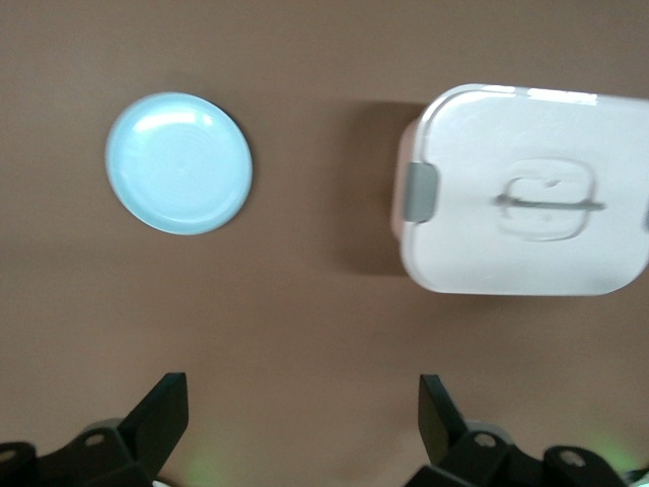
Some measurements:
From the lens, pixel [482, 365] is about 69 cm away.
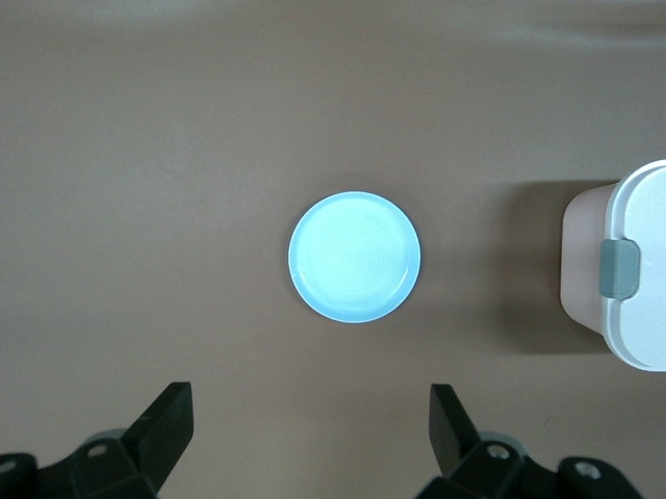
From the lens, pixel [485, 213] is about 59 cm away.
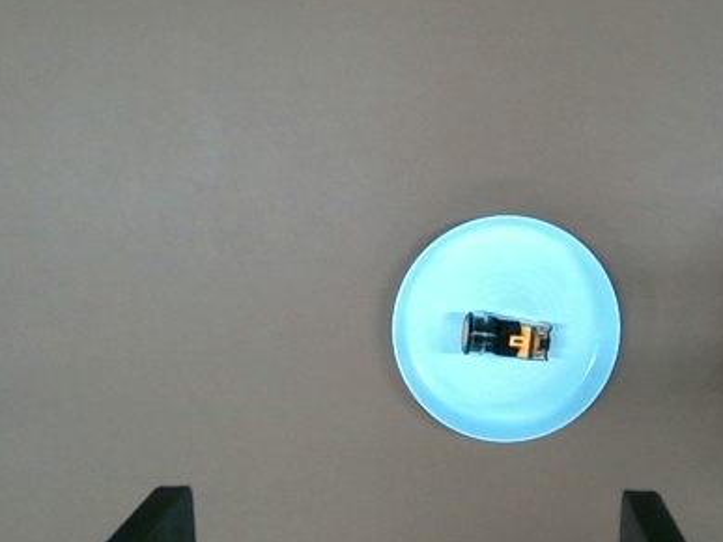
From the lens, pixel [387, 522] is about 62 cm away.
